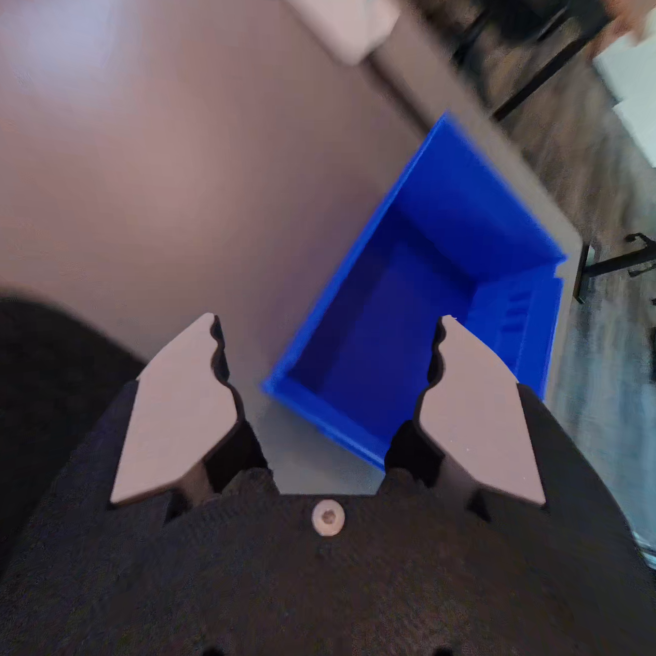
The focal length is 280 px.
Input: How far back from the lens is the spot at (276, 441) (cm)? A rough figure will do. Tell me briefly.
Output: It's about 24 cm away.
Input: How much distance separates the camera from the spot at (516, 155) (cm)? A rough figure will do. Tell me briefly.
Output: Estimated at 52 cm.
Input: What distance is the spot at (265, 26) from the camera at (cm)? A rough figure will do. Tell me briefly.
Output: It's roughly 32 cm from the lens.
Input: How far apart, point to point, are the spot at (101, 301) and the spot at (265, 26) (cm)? A rough figure will do. Tell me briefly.
Output: It comes to 36 cm.
Input: Identify whichever of the spot at (524, 169) and the spot at (452, 500) lies farther from the camera. Tell me briefly.
Output: The spot at (524, 169) sits farther back.
Input: Give the depth of the spot at (101, 301) relative to the camera. Answer in cm. A rough figure will do. Tell me briefly.
Output: I'd say 21 cm.
Input: the depth at the spot at (309, 201) (cm)? A rough figure will do. Tell me briefly.
Output: Around 30 cm.
Input: Between the spot at (516, 155) and the spot at (276, 441), what's the distance (cm)? A rough figure will do. Tell me briefly.
Output: Best guess: 65 cm.
